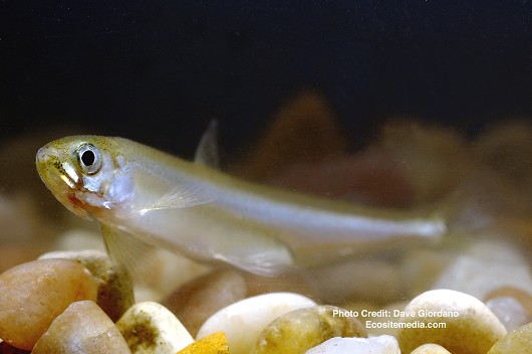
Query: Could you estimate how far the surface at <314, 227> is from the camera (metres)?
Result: 0.10 m.
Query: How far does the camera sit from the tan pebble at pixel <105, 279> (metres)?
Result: 0.09 m.
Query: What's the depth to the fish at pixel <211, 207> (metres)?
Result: 0.10 m.
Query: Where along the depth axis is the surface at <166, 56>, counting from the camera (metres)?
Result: 0.10 m.
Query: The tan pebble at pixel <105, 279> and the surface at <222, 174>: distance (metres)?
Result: 0.02 m.
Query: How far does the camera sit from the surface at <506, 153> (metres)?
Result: 0.09 m.
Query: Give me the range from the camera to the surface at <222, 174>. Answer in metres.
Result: 0.10 m.
